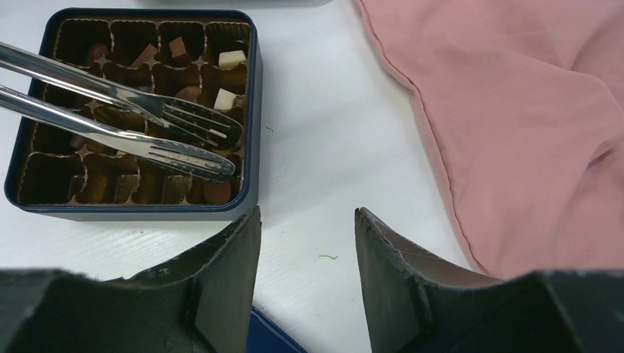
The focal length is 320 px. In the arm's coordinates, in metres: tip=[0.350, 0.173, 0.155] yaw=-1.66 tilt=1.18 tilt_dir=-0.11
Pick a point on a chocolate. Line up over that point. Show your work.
Chocolate: at (180, 55)
Where the gripper would land: (299, 242)
Offset right in the image ≈ -0.114 m
Offset up in the image ≈ 0.167 m
Image right, in the arm's axes = (cos(yaw), sin(yaw)) = (cos(-1.66), sin(-1.66)) = (-0.089, -0.996)
Image up, in the arm's axes = (-sin(yaw), cos(yaw)) = (0.996, -0.089)
Move = offset right * image right + offset up * image up = -0.114 * (-0.089, -0.996) + 0.167 * (0.996, -0.089) = (0.176, 0.099) m
Goal = tip + move = (0.350, 0.173) + (0.176, 0.099) = (0.526, 0.272) m
Distance to move = sqrt(0.176^2 + 0.099^2) = 0.202 m
Lined up already (within 0.02 m)? 0.202 >= 0.02, so no
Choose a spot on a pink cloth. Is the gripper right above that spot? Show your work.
Pink cloth: at (508, 65)
Where the gripper would land: (299, 242)
Offset right in the image ≈ 0.197 m
Offset up in the image ≈ 0.163 m
Image right, in the arm's axes = (cos(yaw), sin(yaw)) = (cos(-1.66), sin(-1.66)) = (-0.089, -0.996)
Image up, in the arm's axes = (-sin(yaw), cos(yaw)) = (0.996, -0.089)
Move = offset right * image right + offset up * image up = 0.197 * (-0.089, -0.996) + 0.163 * (0.996, -0.089) = (0.145, -0.211) m
Goal = tip + move = (0.350, 0.173) + (0.145, -0.211) = (0.495, -0.038) m
Distance to move = sqrt(0.145^2 + (-0.211)^2) = 0.256 m
Lined up (within 0.02 m)? 0.256 >= 0.02, so no
